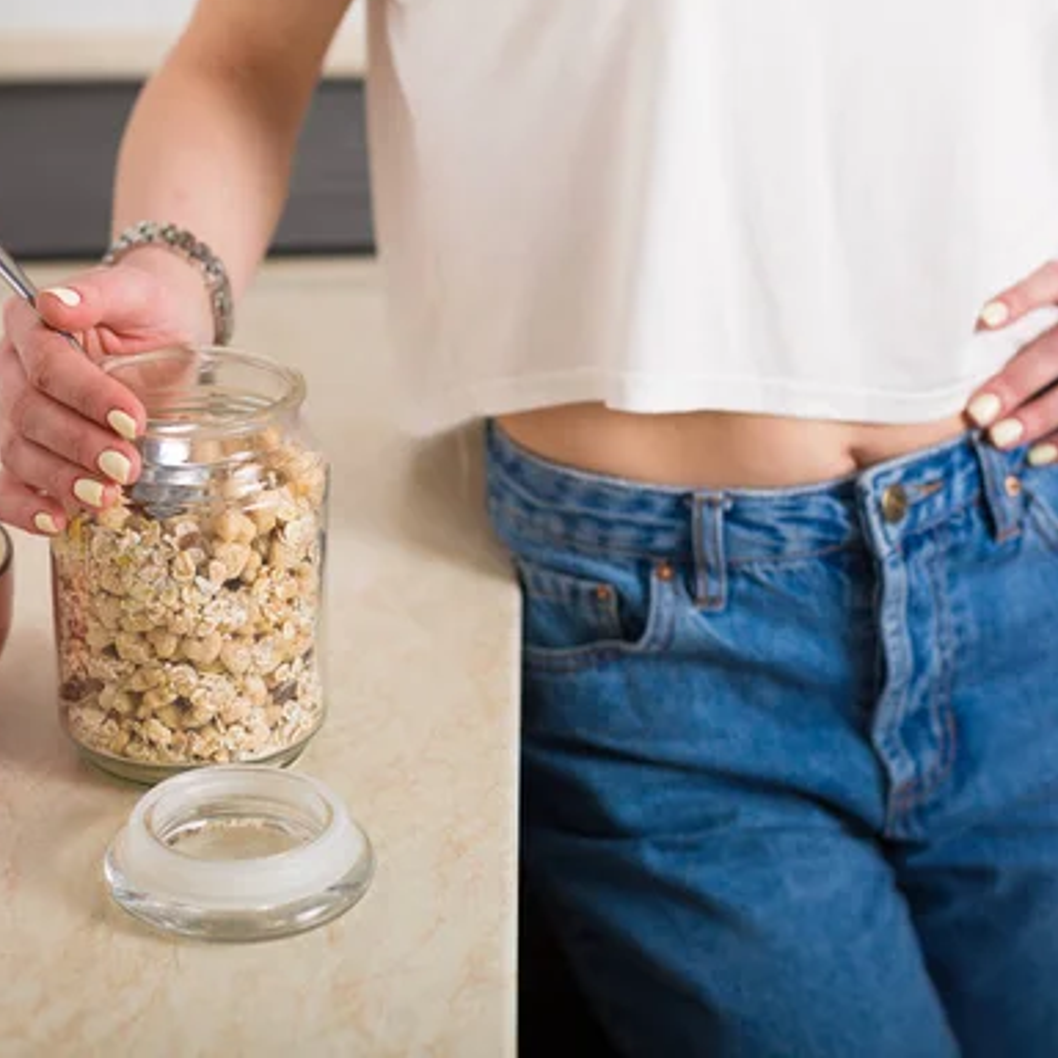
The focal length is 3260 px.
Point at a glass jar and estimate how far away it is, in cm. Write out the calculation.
Pixel: (196, 574)
Endpoints: (169, 772), (235, 354)
Apparent size = √((235 − 169)² + (772 − 354)²) = 423 px
Actual size ≈ 15.5 cm
Distance = focal length × actual size ÷ apparent size = 3260 × 15.5 ÷ 423 = 119.5 cm
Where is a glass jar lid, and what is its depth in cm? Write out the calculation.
Pixel: (238, 855)
Endpoints: (106, 858), (370, 852)
Apparent size = √((370 − 106)² + (858 − 852)²) = 264 px
Actual size ≈ 9.2 cm
Distance = focal length × actual size ÷ apparent size = 3260 × 9.2 ÷ 264 = 113.6 cm
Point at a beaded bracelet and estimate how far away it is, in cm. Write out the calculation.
Pixel: (191, 254)
Endpoints: (133, 224), (232, 307)
Apparent size = √((232 − 133)² + (307 − 224)²) = 129 px
Actual size ≈ 5.4 cm
Distance = focal length × actual size ÷ apparent size = 3260 × 5.4 ÷ 129 = 136.5 cm
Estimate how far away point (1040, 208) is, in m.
1.400
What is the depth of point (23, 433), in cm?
121.6
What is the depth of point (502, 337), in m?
1.407
